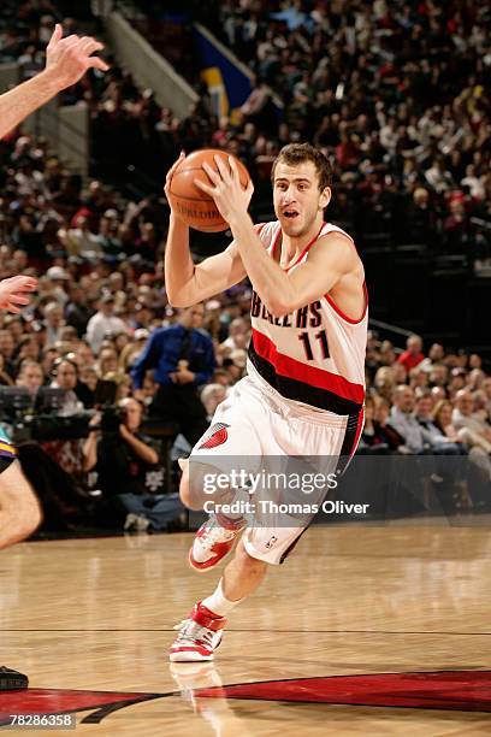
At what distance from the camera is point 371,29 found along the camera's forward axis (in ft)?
83.1

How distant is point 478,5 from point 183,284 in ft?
67.7

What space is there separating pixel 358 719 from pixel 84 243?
1449cm

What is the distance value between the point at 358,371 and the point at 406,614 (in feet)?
6.39

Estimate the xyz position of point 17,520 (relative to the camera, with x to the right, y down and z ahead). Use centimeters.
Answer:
(-81, 54, 488)

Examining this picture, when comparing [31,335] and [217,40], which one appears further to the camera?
[217,40]

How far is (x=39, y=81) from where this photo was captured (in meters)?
4.68

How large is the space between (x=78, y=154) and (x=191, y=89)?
160 inches

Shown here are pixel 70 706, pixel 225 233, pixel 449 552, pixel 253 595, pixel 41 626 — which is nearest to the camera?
pixel 70 706

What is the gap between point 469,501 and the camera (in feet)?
46.2

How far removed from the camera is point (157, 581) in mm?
8812

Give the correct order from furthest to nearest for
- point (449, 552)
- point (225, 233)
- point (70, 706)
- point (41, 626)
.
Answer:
point (225, 233), point (449, 552), point (41, 626), point (70, 706)

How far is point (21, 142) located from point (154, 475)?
8126mm

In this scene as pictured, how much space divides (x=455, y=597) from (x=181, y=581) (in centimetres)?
185

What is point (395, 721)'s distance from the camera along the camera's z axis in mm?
4539

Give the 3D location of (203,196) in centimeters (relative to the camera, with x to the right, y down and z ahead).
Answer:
(-16, -68, 546)

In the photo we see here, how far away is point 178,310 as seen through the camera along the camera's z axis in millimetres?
15023

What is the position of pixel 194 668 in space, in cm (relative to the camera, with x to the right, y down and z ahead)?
(-21, 123, 564)

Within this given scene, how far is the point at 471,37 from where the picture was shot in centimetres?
2450

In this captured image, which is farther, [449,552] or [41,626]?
[449,552]

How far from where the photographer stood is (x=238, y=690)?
5141 mm

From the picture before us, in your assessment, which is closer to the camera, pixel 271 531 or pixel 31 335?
pixel 271 531

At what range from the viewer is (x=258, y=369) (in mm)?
5887
